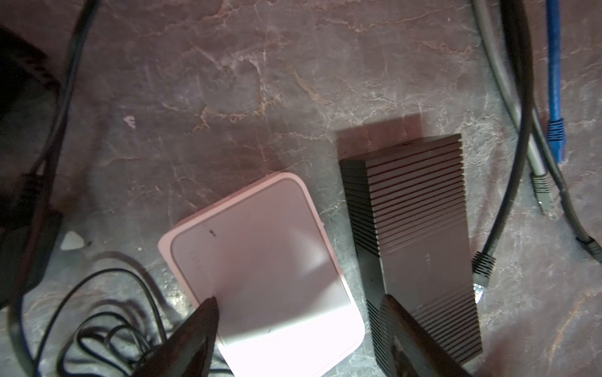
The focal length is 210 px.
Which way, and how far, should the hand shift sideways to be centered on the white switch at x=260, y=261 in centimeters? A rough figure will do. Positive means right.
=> -2
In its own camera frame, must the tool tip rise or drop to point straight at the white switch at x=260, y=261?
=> up
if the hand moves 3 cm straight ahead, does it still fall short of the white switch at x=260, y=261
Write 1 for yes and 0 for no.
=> 0
